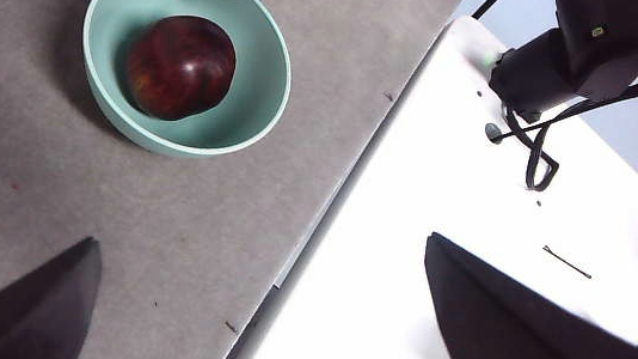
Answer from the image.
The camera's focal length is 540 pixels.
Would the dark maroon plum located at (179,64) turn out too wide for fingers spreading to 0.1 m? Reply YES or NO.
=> NO.
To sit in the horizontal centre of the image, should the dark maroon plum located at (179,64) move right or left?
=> right
